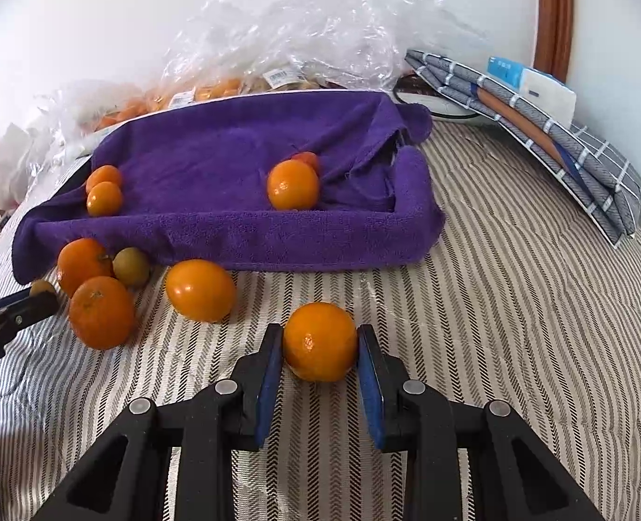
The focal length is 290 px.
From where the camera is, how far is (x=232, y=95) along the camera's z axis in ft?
1.097

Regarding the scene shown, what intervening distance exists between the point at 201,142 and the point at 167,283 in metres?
0.206

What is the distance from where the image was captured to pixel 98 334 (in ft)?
0.365

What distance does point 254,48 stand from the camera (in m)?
0.336

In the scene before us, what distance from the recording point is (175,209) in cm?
19.8

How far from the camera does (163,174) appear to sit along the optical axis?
23.6 cm

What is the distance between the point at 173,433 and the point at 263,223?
0.099m

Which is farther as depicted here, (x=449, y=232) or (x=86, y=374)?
(x=449, y=232)

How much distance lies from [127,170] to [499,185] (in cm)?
37.1

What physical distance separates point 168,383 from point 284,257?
88mm

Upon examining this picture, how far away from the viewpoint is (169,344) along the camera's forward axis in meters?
0.130

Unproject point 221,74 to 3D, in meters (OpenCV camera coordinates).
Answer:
(-0.149, -0.280, 0.351)

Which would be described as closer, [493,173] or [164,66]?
[493,173]

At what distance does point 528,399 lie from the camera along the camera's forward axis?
9.7cm

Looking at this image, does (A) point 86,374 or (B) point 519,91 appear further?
(B) point 519,91

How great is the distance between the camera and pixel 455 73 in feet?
0.795

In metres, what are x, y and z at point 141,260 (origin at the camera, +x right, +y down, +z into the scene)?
(-0.110, 0.000, 0.153)

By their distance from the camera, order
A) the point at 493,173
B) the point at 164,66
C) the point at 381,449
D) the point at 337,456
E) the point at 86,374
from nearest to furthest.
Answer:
the point at 381,449 < the point at 337,456 < the point at 86,374 < the point at 493,173 < the point at 164,66

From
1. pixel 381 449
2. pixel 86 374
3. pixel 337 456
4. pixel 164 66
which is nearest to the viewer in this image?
pixel 381 449

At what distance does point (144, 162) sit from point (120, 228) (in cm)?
16.1

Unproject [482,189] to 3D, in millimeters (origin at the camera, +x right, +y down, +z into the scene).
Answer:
(131, -57, 201)

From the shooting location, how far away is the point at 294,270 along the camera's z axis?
0.504 feet

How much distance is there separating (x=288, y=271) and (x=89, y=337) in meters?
0.117
